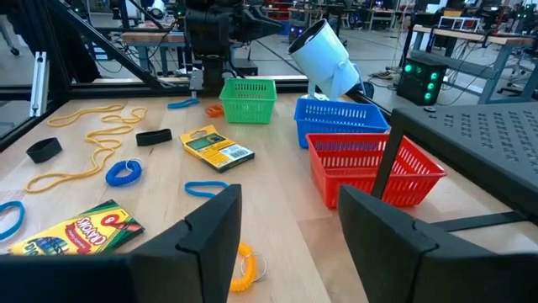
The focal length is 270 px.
If this photo were flipped left to right, which half would the part of the Crayola crayon box @ 94,232 appear in, right or left?
A. right
B. left
A
Suppose I mirror this picture across its horizontal axis. Would the Crayola crayon box @ 94,232 then appear on the right or left?
A. left
B. right
A
